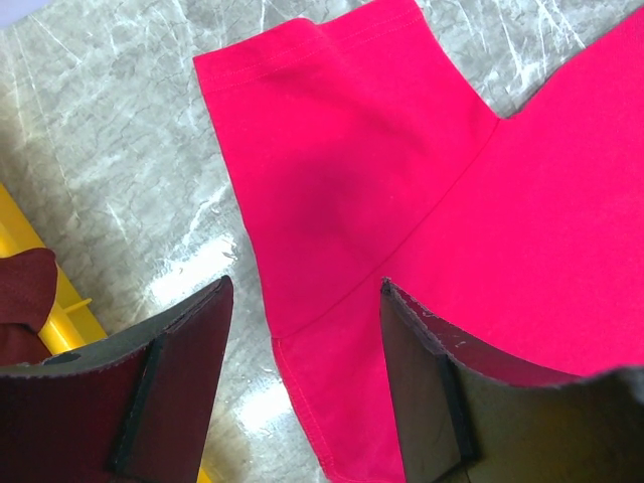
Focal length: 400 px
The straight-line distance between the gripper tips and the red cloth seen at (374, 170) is 6 inches.
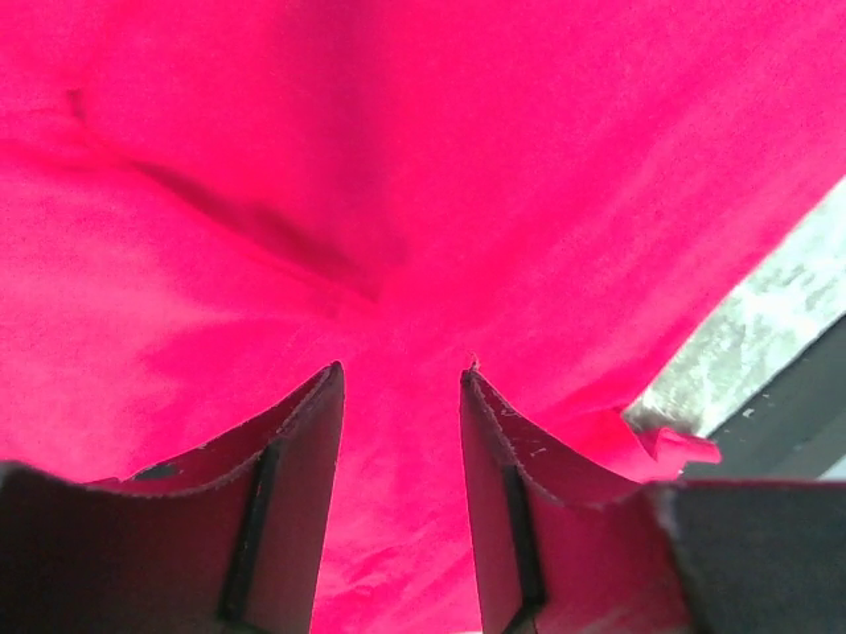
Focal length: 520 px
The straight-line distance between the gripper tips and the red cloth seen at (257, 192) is 3 inches.
